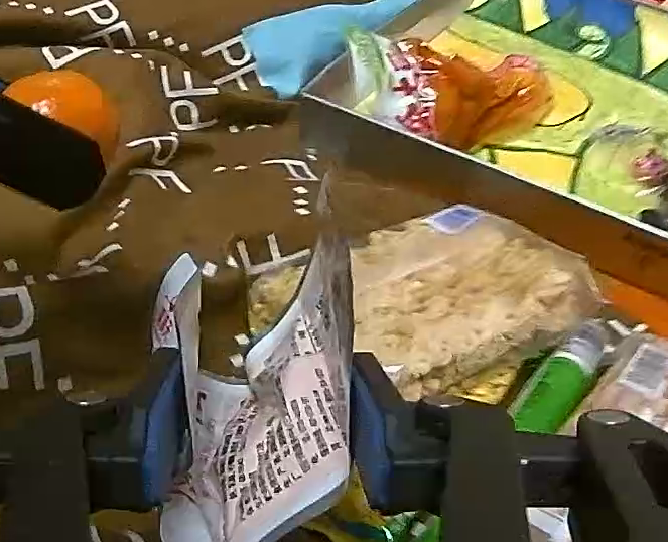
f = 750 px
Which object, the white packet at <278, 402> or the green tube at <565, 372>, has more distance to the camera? The green tube.
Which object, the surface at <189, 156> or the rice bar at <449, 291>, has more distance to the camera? The surface at <189, 156>.
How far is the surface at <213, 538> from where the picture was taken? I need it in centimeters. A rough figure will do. 13 cm.
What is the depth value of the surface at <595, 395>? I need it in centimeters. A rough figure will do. 21 cm.
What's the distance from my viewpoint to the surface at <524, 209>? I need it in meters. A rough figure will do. 0.33 m.
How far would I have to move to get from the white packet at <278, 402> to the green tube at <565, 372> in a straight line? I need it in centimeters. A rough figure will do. 13 cm.
